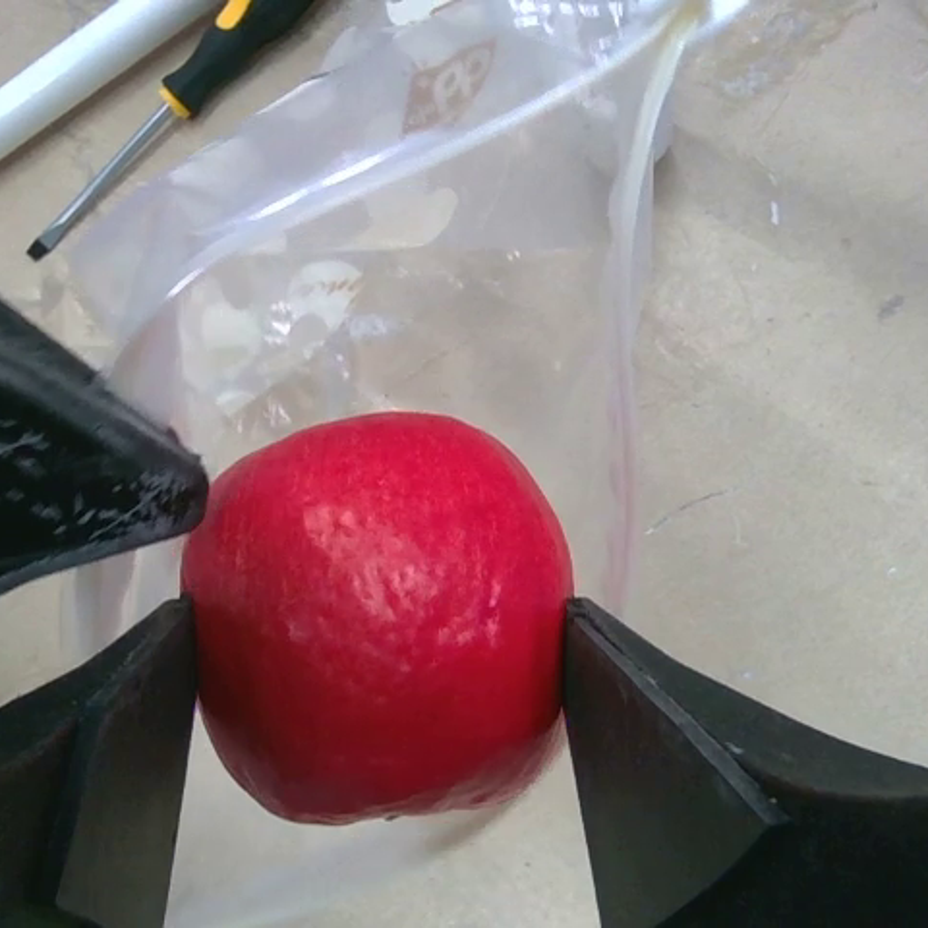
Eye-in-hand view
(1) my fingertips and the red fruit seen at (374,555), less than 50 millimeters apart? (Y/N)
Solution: Y
